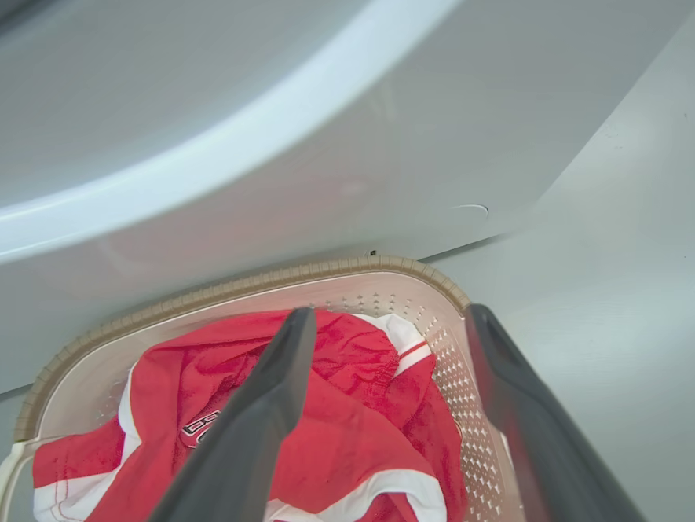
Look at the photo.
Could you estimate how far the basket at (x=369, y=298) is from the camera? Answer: The depth of the basket at (x=369, y=298) is 281 millimetres.
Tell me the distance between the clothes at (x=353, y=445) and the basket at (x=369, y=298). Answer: The basket at (x=369, y=298) lies at a distance from the clothes at (x=353, y=445) of about 99 millimetres.
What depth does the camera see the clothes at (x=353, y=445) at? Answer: The range from the camera to the clothes at (x=353, y=445) is 218 millimetres.
